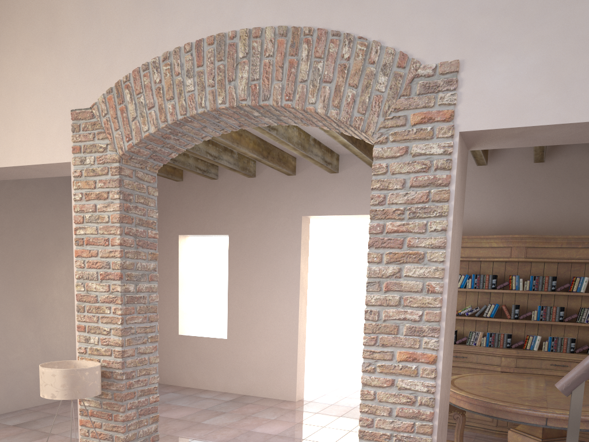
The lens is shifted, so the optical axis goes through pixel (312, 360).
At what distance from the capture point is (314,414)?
5.86 metres

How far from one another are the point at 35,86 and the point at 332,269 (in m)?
5.93

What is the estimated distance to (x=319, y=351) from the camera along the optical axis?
9.45 meters

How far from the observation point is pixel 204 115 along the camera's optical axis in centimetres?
325

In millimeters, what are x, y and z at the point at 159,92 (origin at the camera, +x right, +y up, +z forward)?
(-973, 1698, 3313)

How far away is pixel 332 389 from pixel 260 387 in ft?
3.72

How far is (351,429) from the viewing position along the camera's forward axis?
209 inches

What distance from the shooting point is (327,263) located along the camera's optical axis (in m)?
9.19

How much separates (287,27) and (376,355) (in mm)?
1904

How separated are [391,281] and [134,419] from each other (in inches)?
86.8

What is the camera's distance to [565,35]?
7.93ft

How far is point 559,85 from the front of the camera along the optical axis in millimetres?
2450

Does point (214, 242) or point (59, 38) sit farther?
point (214, 242)

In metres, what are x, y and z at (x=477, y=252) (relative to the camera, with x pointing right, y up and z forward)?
(1.64, 1.07, 5.17)

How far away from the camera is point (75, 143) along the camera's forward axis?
3.64 m

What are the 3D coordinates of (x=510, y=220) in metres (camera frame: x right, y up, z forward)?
(2.00, 1.41, 5.26)

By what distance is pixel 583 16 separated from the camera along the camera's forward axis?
2.38 metres

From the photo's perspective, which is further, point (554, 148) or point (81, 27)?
point (554, 148)

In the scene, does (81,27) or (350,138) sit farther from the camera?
(350,138)

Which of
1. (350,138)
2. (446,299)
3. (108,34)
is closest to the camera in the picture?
(446,299)

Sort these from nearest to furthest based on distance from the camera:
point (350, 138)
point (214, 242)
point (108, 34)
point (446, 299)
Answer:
point (446, 299) → point (108, 34) → point (350, 138) → point (214, 242)

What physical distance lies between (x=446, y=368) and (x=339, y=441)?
2103 mm

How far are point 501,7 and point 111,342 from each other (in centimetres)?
306
